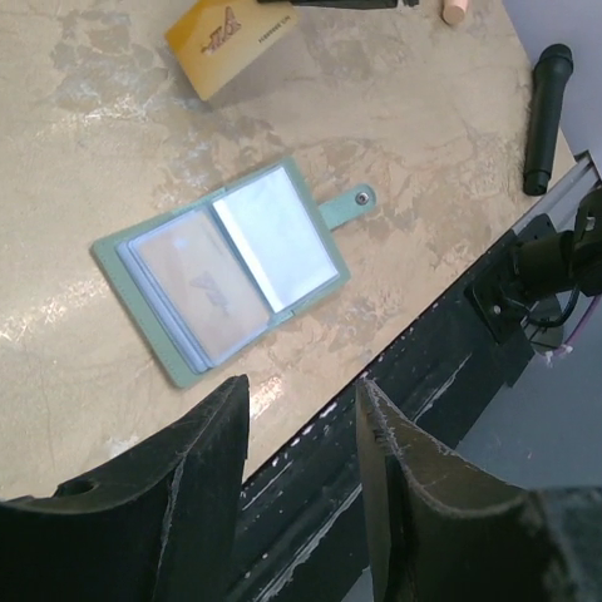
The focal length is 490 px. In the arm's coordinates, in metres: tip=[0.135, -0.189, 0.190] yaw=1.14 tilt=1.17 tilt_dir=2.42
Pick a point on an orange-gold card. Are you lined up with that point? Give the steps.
Orange-gold card: at (221, 36)
Going straight down, the gripper lands at: (141, 404)
Gap right in the image ≈ 0.015 m
Gap up in the image ≈ 0.233 m
Image right, in the arm's axes = (cos(yaw), sin(yaw)) = (cos(1.14), sin(1.14)) = (0.418, 0.909)
Image up, in the arm's axes = (-sin(yaw), cos(yaw)) = (-0.909, 0.418)
Move = gap right × image right + gap up × image up = 0.015 × (0.418, 0.909) + 0.233 × (-0.909, 0.418) = (-0.206, 0.111) m
New position = tip + move = (0.135, -0.189) + (-0.206, 0.111) = (-0.071, -0.078) m
Length of the move = √((-0.206)² + 0.111²) = 0.234 m
Lined up (within 0.02 m)? 0.234 ≥ 0.02, so no
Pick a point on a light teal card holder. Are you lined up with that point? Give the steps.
Light teal card holder: at (326, 216)
Going straight down, the gripper lands at: (141, 404)
Gap right in the image ≈ 0.125 m
Gap up in the image ≈ 0.149 m
Image right, in the arm's axes = (cos(yaw), sin(yaw)) = (cos(1.14), sin(1.14)) = (0.418, 0.909)
Image up, in the arm's axes = (-sin(yaw), cos(yaw)) = (-0.909, 0.418)
Move = gap right × image right + gap up × image up = 0.125 × (0.418, 0.909) + 0.149 × (-0.909, 0.418) = (-0.083, 0.176) m
New position = tip + move = (0.135, -0.189) + (-0.083, 0.176) = (0.052, -0.013) m
Length of the move = √((-0.083)² + 0.176²) = 0.195 m
Lined up (within 0.02 m)? 0.195 ≥ 0.02, so no
